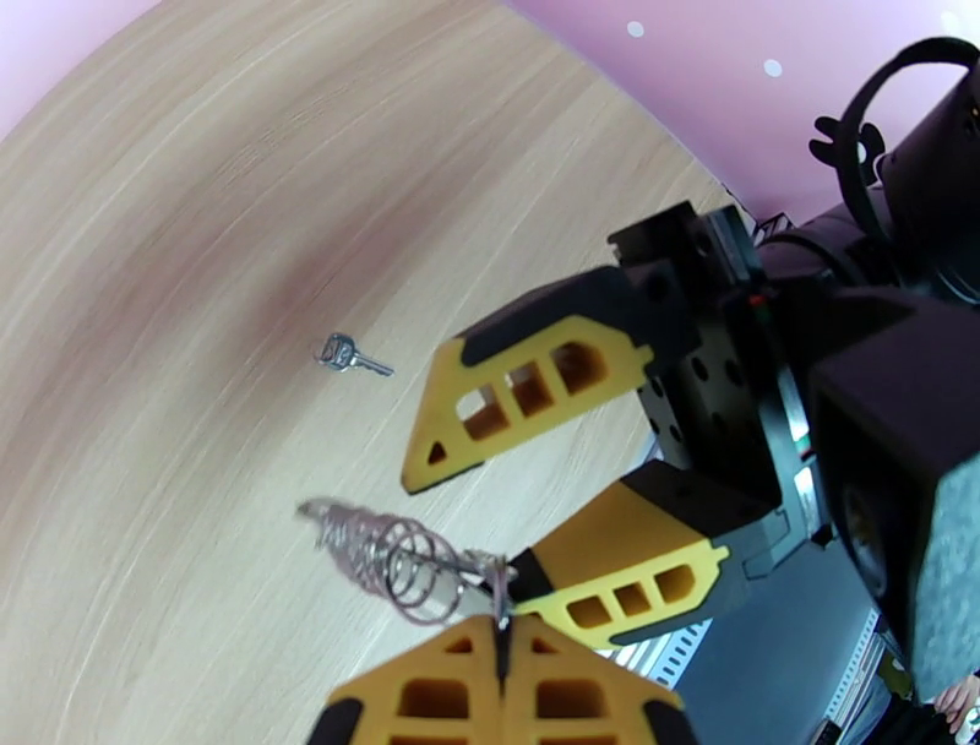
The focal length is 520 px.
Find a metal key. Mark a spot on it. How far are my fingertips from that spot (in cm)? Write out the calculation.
Where the fingertips would meet: pixel (512, 636), depth: about 9.0 cm
Metal key: pixel (338, 355), depth: about 35.3 cm
Forward = object depth - fingertip depth = 35.3 - 9.0 = 26.3 cm
Right of the fingertips: about -11.7 cm
Down from the fingertips: about -6.8 cm
Straight-line distance = sqrt(forward^2 + right^2 + down^2) = sqrt(26.3^2 + (-11.7)^2 + (-6.8)^2) = 29.6 cm
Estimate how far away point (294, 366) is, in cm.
34.2
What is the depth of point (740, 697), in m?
0.421
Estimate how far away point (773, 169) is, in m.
0.546
